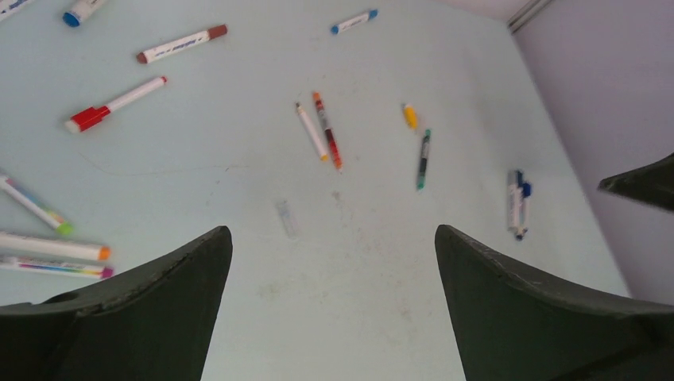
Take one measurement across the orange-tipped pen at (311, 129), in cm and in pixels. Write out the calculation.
Physical size ≈ 9.0 cm
Edge pixels: (298, 102), (327, 160)
Size in the image = √((327 - 298)² + (160 - 102)²) = 65 px
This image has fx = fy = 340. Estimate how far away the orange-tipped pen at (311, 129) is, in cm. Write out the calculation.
Distance from the camera = focal length · physical size / size in the image = 340 · 9.0 / 65 = 47.1 cm
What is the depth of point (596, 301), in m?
0.067
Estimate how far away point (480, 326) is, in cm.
10.2
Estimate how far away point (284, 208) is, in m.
0.403
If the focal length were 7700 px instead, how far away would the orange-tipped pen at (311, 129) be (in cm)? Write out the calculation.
Distance from the camera = focal length · physical size / size in the image = 7700 · 9.0 / 65 = 1066.2 cm
